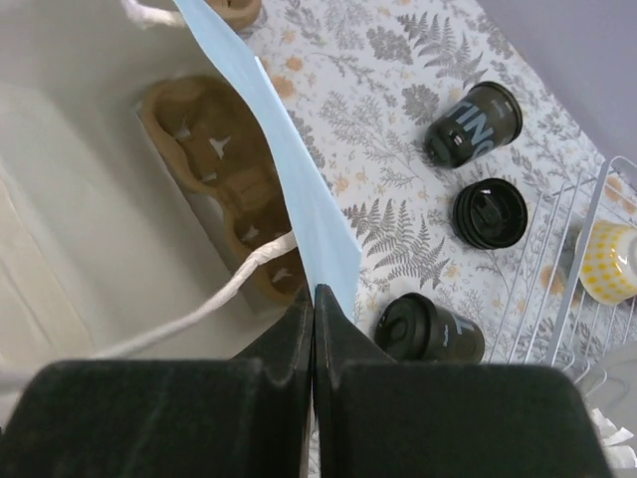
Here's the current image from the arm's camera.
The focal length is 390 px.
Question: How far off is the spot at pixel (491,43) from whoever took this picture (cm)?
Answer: 59.2 cm, roughly.

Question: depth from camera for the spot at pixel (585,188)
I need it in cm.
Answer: Its depth is about 59.9 cm.

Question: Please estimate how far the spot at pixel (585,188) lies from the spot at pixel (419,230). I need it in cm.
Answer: Close to 30.5 cm.

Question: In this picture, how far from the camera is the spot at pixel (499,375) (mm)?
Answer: I'd estimate 33 mm.

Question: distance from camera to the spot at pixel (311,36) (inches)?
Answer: Around 20.0 in.

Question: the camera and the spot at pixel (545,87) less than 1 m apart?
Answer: Yes.

